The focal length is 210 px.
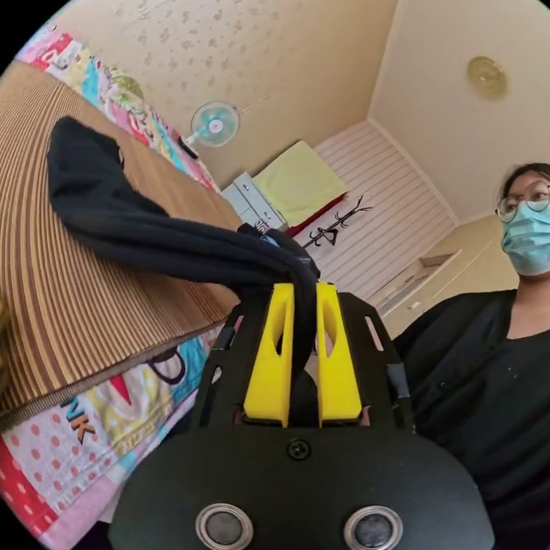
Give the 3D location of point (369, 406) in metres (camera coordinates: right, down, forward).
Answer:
(0.030, 0.044, 0.055)

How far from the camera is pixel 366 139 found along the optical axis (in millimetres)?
2777

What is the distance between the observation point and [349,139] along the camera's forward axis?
2.82 meters

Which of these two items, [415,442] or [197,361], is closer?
[415,442]

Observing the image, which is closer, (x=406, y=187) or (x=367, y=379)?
(x=367, y=379)

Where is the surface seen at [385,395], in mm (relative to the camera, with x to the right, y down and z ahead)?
(37, 42, 57)

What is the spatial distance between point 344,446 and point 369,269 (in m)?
3.16

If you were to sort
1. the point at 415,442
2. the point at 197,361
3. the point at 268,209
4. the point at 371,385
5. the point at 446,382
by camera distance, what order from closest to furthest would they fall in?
the point at 415,442
the point at 371,385
the point at 446,382
the point at 197,361
the point at 268,209

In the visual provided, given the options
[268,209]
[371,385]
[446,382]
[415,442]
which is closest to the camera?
[415,442]

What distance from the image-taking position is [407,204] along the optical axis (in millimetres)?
2715

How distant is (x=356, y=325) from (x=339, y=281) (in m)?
2.98

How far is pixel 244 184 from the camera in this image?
263.6cm

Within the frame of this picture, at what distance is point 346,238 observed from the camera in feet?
9.47

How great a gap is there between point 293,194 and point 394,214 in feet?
5.19

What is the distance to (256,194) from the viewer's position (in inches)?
103.35

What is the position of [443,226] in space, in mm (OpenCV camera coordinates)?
(2740, -864, 2625)

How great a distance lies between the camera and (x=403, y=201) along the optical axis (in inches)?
107.26

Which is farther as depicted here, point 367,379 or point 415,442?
point 367,379

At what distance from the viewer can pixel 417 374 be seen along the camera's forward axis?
0.28m

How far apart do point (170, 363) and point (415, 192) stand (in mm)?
3705

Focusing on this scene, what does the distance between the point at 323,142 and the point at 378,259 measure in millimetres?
2068

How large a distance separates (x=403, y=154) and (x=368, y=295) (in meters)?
2.46

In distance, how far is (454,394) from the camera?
0.20 m
